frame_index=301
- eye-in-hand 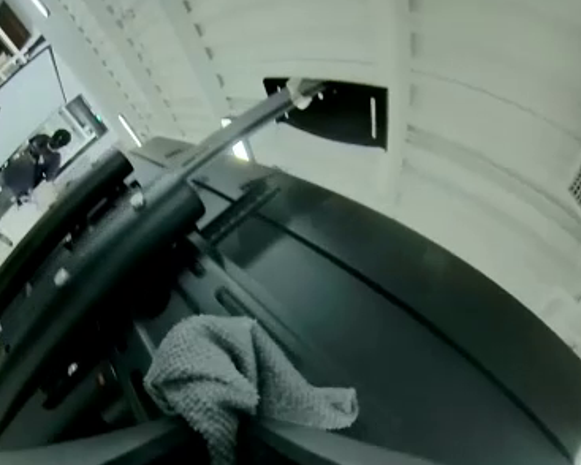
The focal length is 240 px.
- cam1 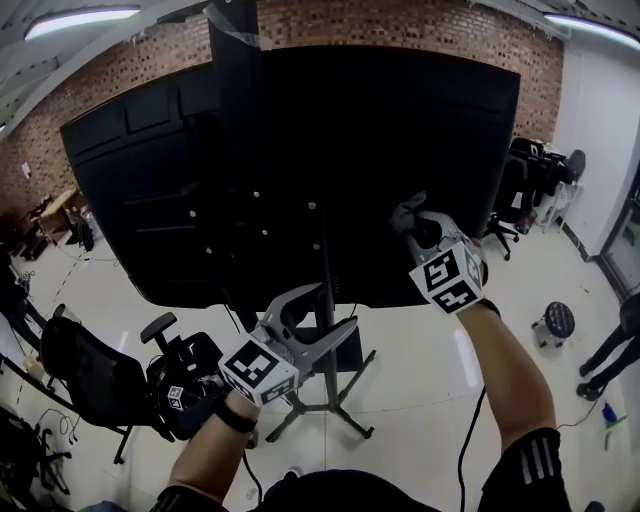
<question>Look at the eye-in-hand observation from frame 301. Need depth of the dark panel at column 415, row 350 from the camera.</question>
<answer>204 mm</answer>
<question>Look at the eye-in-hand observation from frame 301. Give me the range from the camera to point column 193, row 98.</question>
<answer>2667 mm</answer>
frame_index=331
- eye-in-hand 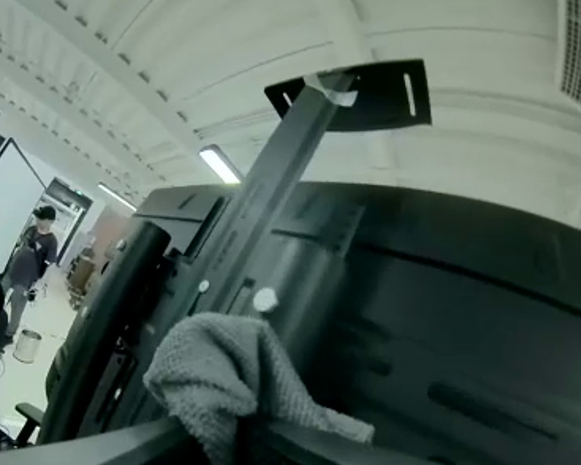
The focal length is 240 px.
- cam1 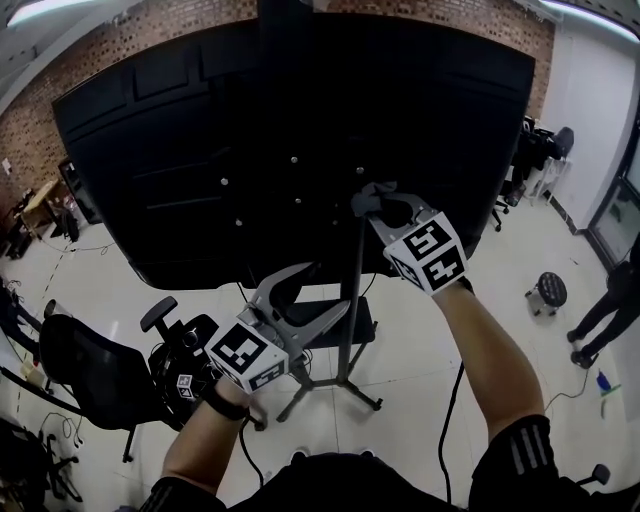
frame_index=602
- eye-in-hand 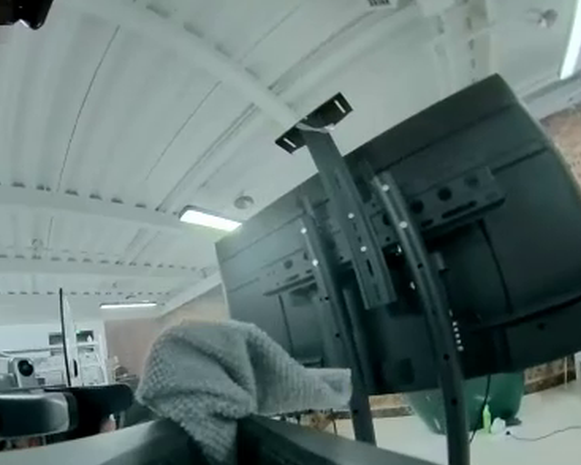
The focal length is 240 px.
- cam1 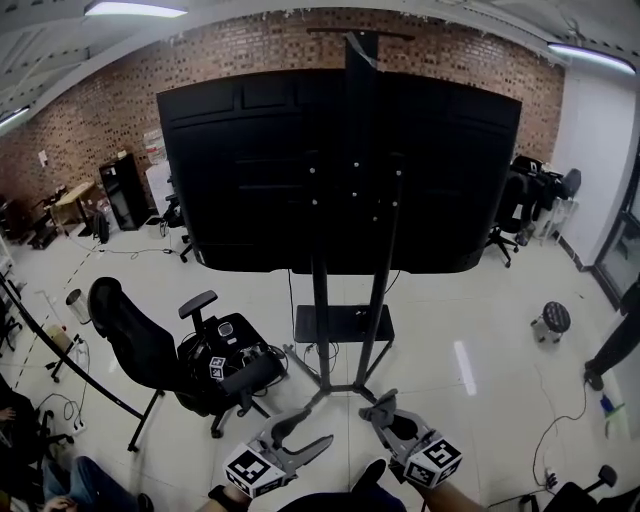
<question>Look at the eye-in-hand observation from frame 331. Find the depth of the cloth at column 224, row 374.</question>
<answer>79 mm</answer>
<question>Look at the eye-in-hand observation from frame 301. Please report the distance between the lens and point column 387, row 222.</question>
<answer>338 mm</answer>
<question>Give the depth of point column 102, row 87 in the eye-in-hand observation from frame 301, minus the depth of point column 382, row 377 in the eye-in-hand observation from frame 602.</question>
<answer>2845 mm</answer>
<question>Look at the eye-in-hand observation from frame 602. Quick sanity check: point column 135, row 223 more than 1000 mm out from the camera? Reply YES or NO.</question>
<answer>YES</answer>
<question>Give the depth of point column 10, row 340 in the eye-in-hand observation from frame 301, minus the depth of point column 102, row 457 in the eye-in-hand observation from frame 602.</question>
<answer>65 mm</answer>
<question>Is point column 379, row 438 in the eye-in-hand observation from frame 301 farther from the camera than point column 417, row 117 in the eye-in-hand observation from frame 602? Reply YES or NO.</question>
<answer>NO</answer>
